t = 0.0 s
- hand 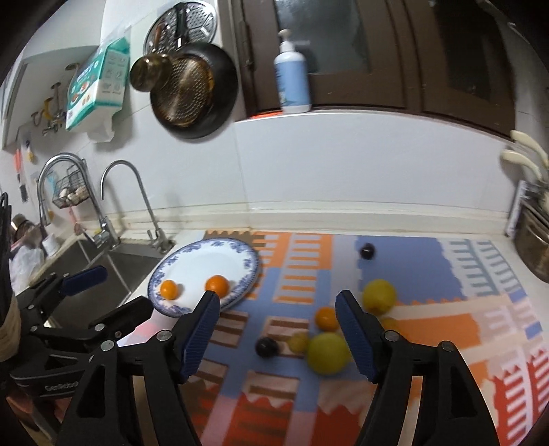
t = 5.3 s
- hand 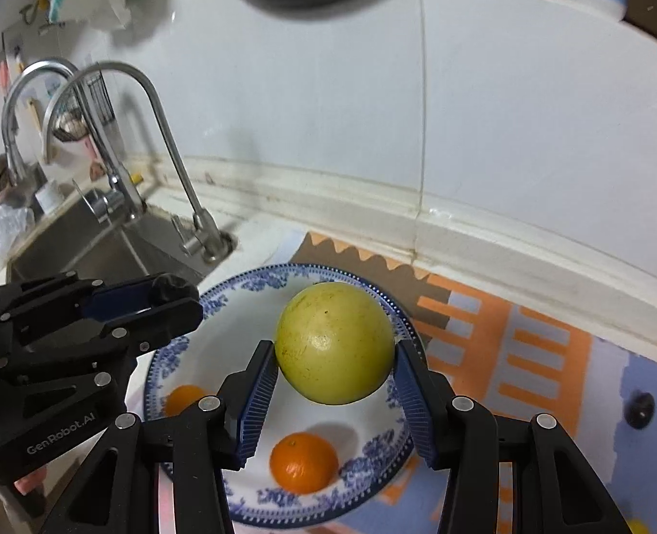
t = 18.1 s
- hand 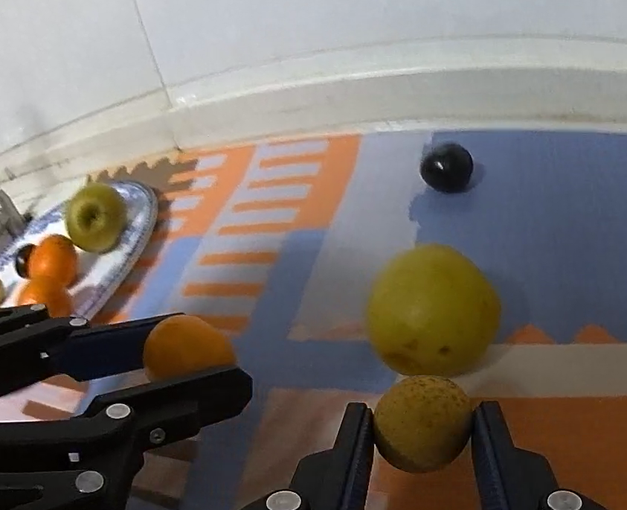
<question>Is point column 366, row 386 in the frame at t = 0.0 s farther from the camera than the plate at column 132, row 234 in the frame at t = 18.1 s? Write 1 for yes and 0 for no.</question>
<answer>0</answer>
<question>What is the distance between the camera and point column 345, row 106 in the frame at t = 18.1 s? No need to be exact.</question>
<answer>around 35 centimeters</answer>
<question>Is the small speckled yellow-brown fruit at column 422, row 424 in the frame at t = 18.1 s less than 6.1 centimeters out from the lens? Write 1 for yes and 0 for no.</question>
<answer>0</answer>
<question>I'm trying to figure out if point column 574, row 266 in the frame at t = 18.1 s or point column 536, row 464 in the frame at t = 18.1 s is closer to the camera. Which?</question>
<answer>point column 536, row 464 in the frame at t = 18.1 s</answer>
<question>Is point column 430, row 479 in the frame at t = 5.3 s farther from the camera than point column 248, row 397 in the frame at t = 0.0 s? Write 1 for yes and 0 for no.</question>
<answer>0</answer>
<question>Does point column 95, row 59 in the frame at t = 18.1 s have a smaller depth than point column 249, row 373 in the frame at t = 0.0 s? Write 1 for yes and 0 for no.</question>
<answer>0</answer>
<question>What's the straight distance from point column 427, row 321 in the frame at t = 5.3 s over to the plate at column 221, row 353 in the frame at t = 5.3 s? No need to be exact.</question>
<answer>around 17 centimeters</answer>
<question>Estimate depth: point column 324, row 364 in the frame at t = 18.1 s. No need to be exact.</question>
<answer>around 19 centimeters</answer>
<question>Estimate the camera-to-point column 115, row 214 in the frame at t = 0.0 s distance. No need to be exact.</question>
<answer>around 62 centimeters</answer>
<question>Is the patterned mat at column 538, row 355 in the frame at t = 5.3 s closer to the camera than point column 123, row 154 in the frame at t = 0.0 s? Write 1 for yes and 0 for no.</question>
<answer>1</answer>
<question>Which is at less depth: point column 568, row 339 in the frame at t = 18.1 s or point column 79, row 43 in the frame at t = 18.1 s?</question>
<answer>point column 568, row 339 in the frame at t = 18.1 s</answer>
